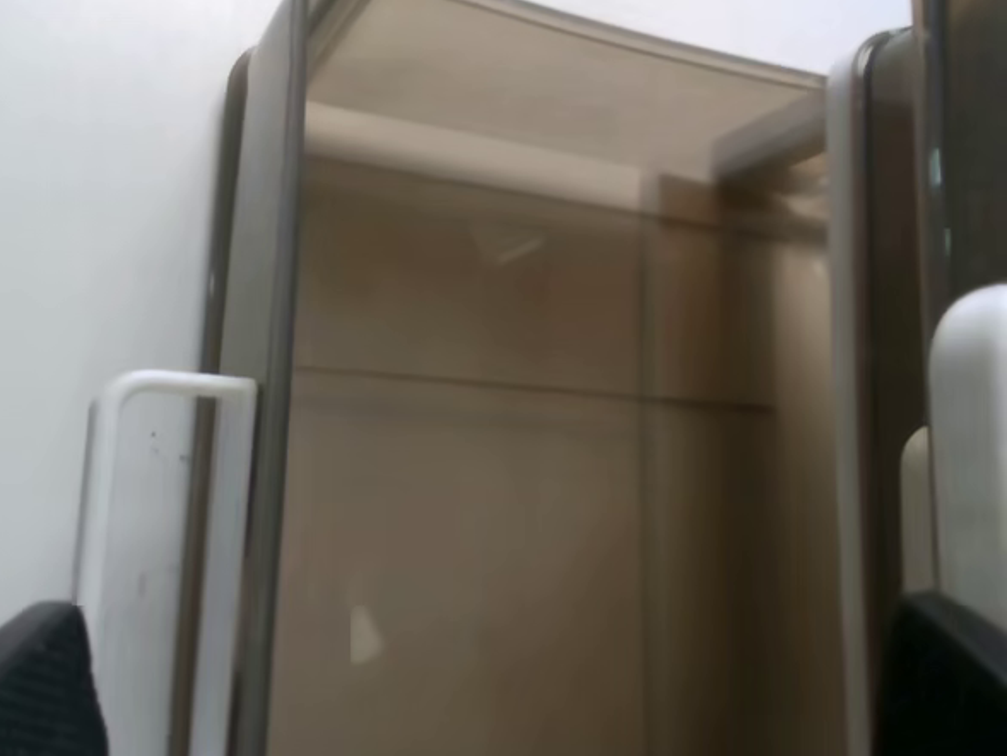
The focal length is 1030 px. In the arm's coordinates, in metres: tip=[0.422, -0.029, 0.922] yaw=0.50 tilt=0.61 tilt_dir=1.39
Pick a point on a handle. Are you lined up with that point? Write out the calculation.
Handle: at (146, 512)
Going straight down, the gripper lands at: (258, 543)
Offset right in the picture ≈ -0.015 m
Offset up in the picture ≈ 0.004 m
Picture right, in the arm's axes = (cos(yaw), sin(yaw)) = (cos(0.50), sin(0.50)) = (0.878, 0.479)
Picture up, in the arm's axes = (-sin(yaw), cos(yaw)) = (-0.479, 0.878)
Move = offset right * picture right + offset up * picture up = -0.015 * (0.878, 0.479) + 0.004 * (-0.479, 0.878) = (-0.015, -0.004) m
New position = tip + move = (0.422, -0.029) + (-0.015, -0.004) = (0.407, -0.033) m
Length of the move = sqrt((-0.015)^2 + (-0.004)^2) = 0.016 m
Lined up (within 0.02 m)? 0.016 < 0.02, so yes
